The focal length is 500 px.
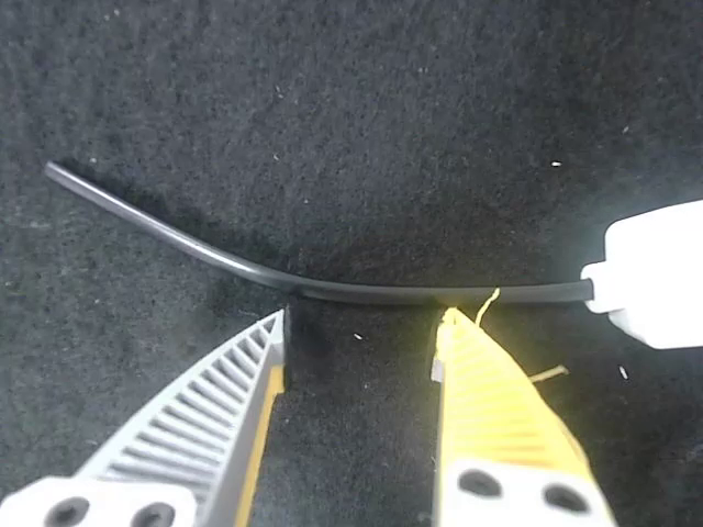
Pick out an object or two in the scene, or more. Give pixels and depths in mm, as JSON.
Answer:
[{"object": "socket", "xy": [659, 276], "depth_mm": 111}]

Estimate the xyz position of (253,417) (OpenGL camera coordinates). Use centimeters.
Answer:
(-1.6, -3.0, -9.3)

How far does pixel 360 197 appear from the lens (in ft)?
0.399

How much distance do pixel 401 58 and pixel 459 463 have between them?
87 millimetres

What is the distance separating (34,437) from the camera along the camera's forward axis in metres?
0.131

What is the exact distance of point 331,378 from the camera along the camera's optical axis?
130 millimetres

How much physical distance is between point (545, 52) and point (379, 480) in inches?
4.54

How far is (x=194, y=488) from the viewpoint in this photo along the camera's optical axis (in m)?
0.073

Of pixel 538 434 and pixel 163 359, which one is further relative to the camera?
pixel 163 359

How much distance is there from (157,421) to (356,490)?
69mm

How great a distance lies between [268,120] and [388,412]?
3.15 inches

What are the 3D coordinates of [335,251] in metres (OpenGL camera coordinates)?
(-0.001, 0.001, -0.124)

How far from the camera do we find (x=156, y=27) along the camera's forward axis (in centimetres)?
11.4

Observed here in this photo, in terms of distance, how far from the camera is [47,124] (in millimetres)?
117

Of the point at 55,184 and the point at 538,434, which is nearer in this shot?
the point at 538,434

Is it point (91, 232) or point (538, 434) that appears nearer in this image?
point (538, 434)

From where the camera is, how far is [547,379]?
0.131 m

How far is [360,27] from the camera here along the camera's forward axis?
115 mm
